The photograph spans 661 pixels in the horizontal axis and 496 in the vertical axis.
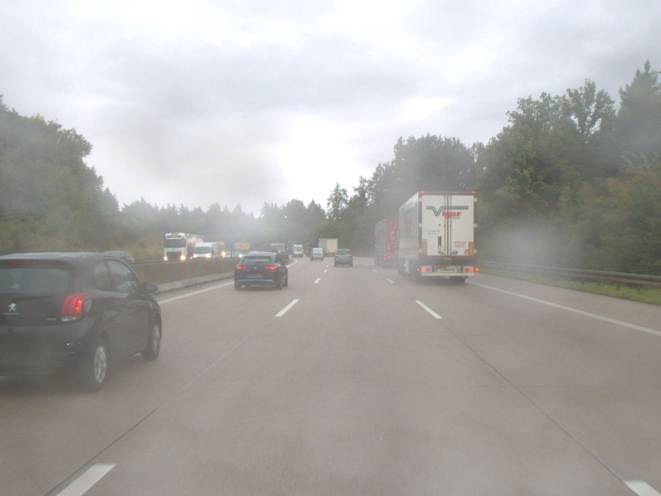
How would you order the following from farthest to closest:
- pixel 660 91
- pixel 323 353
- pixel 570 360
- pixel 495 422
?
pixel 660 91, pixel 323 353, pixel 570 360, pixel 495 422

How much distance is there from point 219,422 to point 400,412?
1.69 m

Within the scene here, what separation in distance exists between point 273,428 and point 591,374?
4.55 metres

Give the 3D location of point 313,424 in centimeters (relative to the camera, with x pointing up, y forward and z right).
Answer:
(-148, 647, -15)

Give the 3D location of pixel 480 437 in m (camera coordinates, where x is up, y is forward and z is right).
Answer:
(-1.50, 6.02, 1.25)

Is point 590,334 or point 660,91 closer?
point 590,334

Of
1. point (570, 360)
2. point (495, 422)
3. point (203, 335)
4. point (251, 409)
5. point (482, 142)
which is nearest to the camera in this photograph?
point (495, 422)

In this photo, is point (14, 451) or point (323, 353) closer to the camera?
point (14, 451)

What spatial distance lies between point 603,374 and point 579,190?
118ft

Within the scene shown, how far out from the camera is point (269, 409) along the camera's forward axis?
727cm

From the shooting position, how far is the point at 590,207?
129 ft

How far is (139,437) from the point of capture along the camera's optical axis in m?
6.13

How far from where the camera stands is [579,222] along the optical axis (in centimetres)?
3841

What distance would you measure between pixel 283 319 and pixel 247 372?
7.02 metres

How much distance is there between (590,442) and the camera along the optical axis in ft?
19.2

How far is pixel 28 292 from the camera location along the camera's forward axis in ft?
20.5

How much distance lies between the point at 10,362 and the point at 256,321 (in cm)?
1001

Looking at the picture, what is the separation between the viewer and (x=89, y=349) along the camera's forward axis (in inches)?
248

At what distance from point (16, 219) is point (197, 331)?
317 inches

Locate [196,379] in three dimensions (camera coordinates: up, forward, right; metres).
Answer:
(-1.49, 8.79, -1.58)

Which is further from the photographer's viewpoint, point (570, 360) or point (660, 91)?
point (660, 91)

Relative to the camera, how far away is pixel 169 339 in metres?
13.0

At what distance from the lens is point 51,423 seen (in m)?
6.10
